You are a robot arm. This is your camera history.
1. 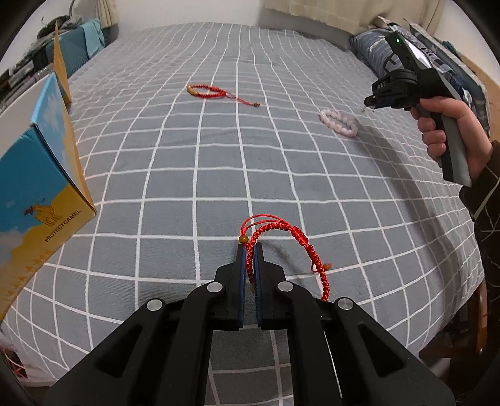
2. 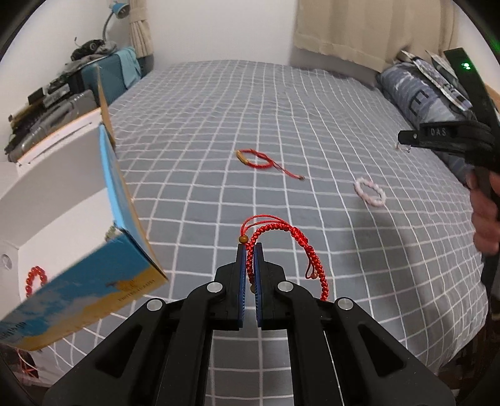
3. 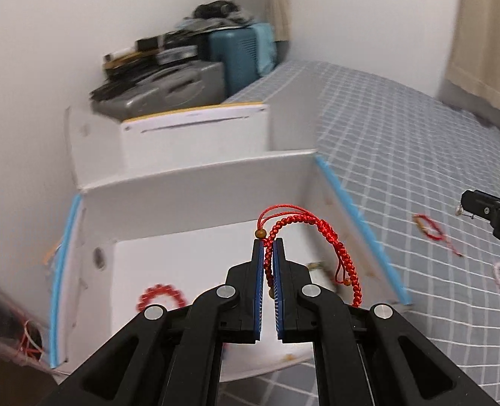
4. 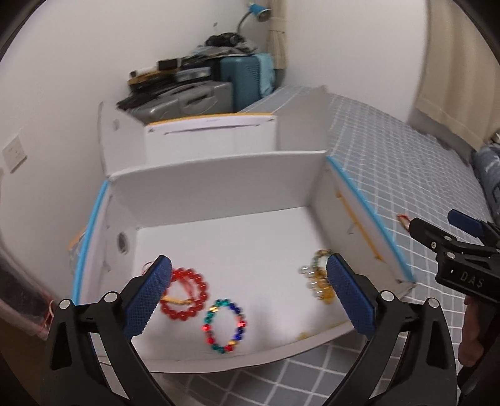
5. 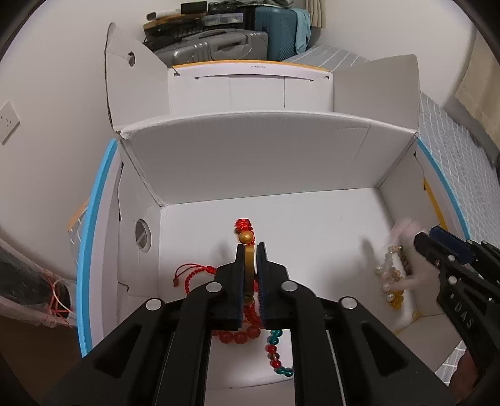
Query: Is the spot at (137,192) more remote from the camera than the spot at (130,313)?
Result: yes
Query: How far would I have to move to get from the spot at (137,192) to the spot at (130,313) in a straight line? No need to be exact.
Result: 11 cm
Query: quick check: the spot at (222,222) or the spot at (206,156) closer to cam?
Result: the spot at (206,156)
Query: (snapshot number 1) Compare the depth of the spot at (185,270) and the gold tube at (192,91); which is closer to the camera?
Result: the spot at (185,270)
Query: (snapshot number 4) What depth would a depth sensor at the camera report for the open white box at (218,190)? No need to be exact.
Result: 29 cm
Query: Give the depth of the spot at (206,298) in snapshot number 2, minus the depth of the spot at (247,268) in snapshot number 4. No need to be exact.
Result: -21 cm
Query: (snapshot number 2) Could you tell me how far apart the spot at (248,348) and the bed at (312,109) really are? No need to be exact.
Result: 69 cm
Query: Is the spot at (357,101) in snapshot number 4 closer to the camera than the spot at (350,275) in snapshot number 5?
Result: no
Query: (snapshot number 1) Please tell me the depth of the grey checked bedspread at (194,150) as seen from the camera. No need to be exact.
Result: 20 cm
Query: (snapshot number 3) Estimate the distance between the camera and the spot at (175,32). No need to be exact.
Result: 68 cm
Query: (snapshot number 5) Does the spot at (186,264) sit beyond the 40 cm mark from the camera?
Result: no
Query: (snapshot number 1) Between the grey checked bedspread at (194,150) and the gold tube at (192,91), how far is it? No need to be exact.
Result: 15 cm
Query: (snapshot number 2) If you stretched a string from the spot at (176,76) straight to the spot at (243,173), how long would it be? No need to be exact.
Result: 81 cm
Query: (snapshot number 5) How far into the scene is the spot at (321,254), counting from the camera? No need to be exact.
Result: 21 cm
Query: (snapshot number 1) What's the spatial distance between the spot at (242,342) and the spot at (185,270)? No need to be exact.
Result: 7 cm
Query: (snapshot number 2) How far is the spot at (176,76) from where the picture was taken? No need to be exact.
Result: 76 cm
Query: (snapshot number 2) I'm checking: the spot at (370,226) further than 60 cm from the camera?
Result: no
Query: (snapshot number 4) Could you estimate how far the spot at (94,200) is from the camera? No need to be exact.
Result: 61 cm
